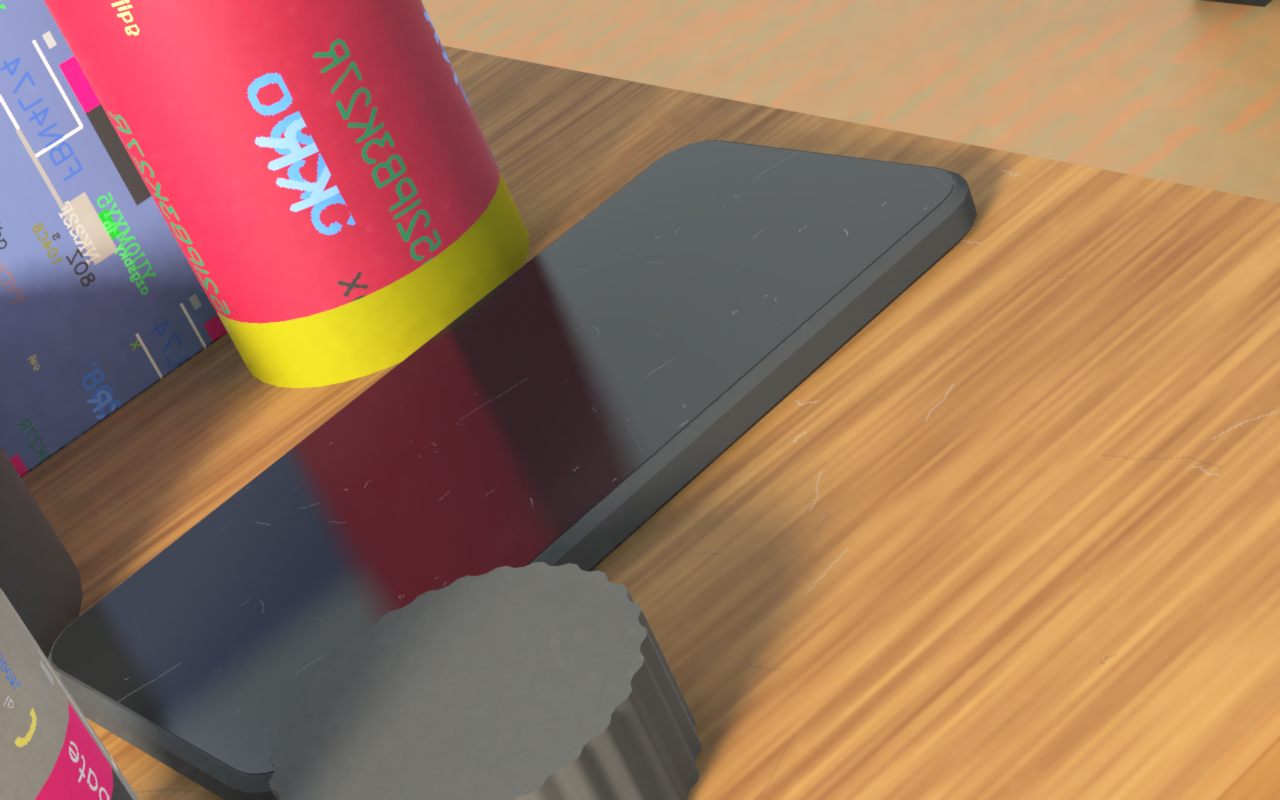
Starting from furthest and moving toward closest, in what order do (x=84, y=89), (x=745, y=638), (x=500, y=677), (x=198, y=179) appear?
(x=84, y=89)
(x=198, y=179)
(x=745, y=638)
(x=500, y=677)

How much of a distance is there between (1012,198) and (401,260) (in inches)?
4.32

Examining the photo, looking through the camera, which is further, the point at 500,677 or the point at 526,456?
the point at 526,456

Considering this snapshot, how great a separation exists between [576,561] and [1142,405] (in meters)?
0.085

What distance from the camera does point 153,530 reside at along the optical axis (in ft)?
1.328

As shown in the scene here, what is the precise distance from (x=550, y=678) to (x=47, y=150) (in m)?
0.192

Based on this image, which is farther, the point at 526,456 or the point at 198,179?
the point at 198,179

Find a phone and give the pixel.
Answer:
[511,436]

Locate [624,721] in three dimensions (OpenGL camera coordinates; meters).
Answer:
(-0.002, -0.039, -0.280)

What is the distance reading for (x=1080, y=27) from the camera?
1947 mm

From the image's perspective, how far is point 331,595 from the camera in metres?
0.348

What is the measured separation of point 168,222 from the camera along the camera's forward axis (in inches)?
16.70

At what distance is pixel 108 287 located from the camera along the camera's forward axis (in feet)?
1.458

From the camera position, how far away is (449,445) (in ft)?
1.223

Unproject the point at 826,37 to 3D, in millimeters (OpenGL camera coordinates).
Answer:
(173, 336, -2129)

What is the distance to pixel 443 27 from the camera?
2.546 metres

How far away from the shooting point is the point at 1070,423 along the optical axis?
1.075ft

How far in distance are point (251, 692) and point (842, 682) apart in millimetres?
90
